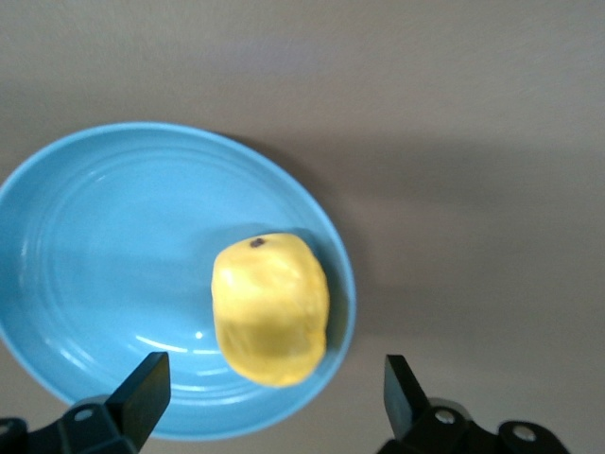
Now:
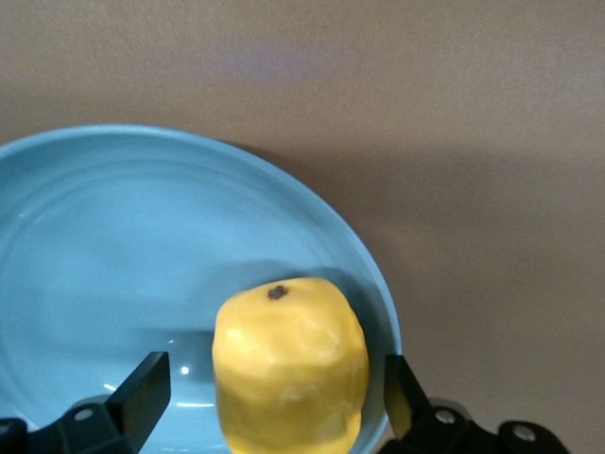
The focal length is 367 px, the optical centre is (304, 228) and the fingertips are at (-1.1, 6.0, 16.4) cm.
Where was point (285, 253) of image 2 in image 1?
[267, 217]
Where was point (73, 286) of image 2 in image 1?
[105, 248]
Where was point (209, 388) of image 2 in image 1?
[214, 332]
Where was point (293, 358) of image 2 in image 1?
[267, 287]
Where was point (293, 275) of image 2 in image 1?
[271, 232]
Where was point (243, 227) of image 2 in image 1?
[235, 197]
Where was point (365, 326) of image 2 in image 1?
[327, 273]
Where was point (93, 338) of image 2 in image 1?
[123, 290]
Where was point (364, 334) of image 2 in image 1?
[327, 278]
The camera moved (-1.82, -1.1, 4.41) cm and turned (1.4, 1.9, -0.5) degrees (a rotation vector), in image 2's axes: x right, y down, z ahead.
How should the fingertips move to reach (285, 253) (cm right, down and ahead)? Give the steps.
In image 1: (267, 217)
Lens distortion: small
Without the rotation = (267, 217) rotated by (-1.4, -1.9, 0.5) degrees = (255, 226)
Shift in x = 255 - 285 = -30 px
Pixels from centre = 255 - 304 = -49 px
Depth = (focal length * move right - pixels from centre * move ahead) / shift = (367 * (-1.82) - (-49) * 4.41) / (-30) = (-667.94 - (-216.09)) / (-30) = -451.85 / (-30) = 15.1 cm
Right of the camera = (x - centre x) * depth / focal length = (285 - 304) * 15.1 / 367 = -0.8 cm
Down from the camera = (y - centre y) * depth / focal length = (253 - 228) * 15.1 / 367 = 1.0 cm
From the fingertips = (right, down, depth) - fingertips = (-0.8, 1.0, 15.1) - (-1.1, 6.0, 16.4) = (0.3, -5.0, -1.3) cm
Between the fingers? no
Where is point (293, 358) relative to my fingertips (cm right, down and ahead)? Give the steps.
In image 1: (267, 287)
Lens distortion: small
Without the rotation = (267, 287) rotated by (-1.4, -1.9, 0.5) degrees = (254, 296)
Shift in y = 296 - 358 = -62 px
Pixels from centre = 296 - 228 = 68 px
Depth = (focal length * move down - pixels from centre * move ahead) / shift = (367 * (-1.1) - 68 * 4.41) / (-62) = (-403.7 - 299.88) / (-62) = -703.58 / (-62) = 11.3 cm
Right of the camera = (x - centre x) * depth / focal length = (293 - 304) * 11.3 / 367 = -0.3 cm
Down from the camera = (y - centre y) * depth / focal length = (358 - 228) * 11.3 / 367 = 4.0 cm
From the fingertips = (right, down, depth) - fingertips = (-0.3, 4.0, 11.3) - (-1.1, 6.0, 16.4) = (0.8, -2.0, -5.1) cm
Between the fingers? no
